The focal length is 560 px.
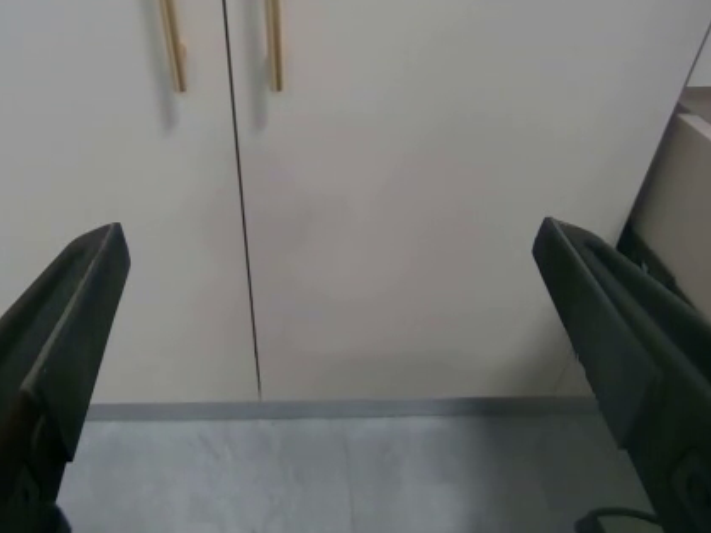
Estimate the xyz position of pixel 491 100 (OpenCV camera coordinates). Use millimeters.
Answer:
(116, -145, 499)

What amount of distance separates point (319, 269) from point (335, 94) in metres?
0.195

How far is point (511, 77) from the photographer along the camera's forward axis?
48.8 cm

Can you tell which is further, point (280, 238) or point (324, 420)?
point (324, 420)

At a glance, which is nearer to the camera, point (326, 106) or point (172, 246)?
point (326, 106)

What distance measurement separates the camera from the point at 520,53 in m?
0.475

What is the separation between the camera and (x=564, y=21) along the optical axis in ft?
1.519

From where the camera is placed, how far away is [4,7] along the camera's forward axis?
1.293 feet

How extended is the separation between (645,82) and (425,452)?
0.533 meters

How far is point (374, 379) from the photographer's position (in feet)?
2.377

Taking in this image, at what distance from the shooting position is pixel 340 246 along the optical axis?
580 millimetres

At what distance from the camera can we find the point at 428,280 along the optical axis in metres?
0.626

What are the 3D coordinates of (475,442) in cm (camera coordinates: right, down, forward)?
(16.8, 25.1, 81.3)

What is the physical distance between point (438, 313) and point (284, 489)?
1.049ft

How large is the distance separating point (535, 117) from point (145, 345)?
0.486 m

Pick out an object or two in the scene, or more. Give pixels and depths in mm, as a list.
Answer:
- cabinet doors [431,172]: 538 mm

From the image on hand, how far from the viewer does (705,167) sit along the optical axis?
52.3cm

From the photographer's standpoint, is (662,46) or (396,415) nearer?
(662,46)
